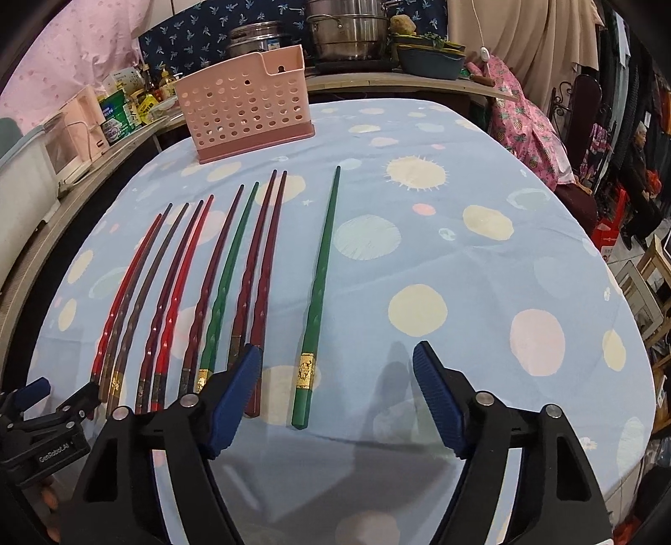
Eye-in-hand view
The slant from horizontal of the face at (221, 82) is 90 deg.
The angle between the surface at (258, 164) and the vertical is 90 deg.
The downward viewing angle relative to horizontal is 50 deg.
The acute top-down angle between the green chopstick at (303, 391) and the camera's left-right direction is 83 deg.
